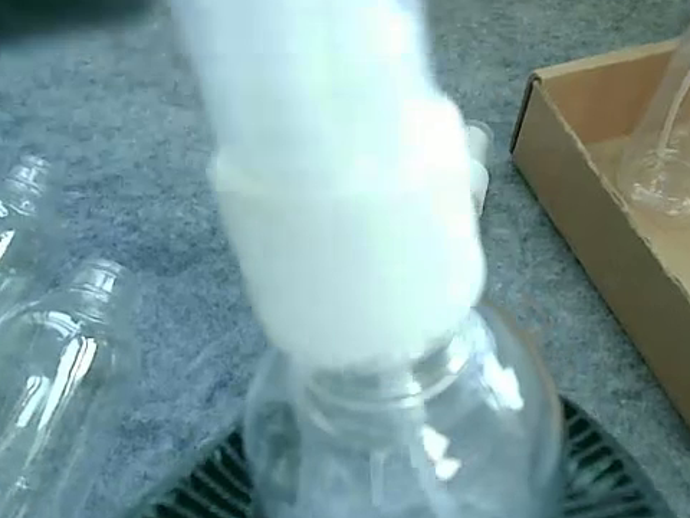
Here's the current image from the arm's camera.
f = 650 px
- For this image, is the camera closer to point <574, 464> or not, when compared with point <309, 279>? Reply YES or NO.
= NO
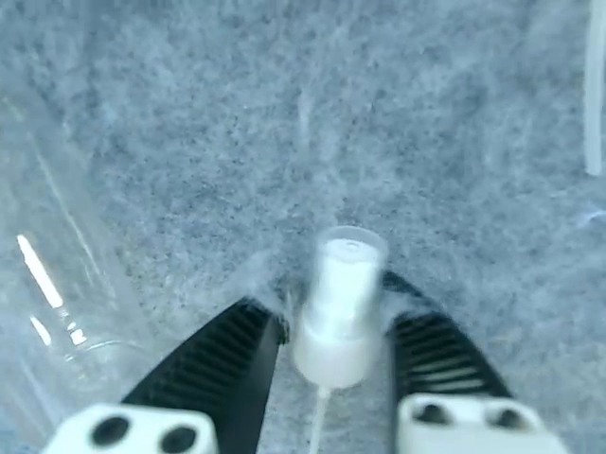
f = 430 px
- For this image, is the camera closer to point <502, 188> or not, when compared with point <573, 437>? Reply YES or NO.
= YES
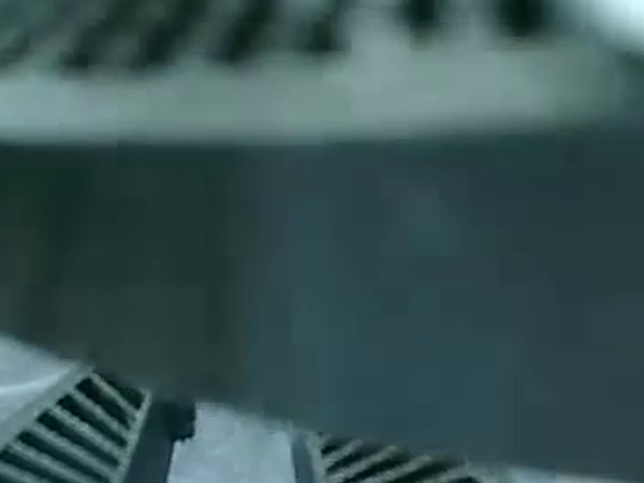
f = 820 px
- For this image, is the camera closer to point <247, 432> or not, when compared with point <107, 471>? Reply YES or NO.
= NO
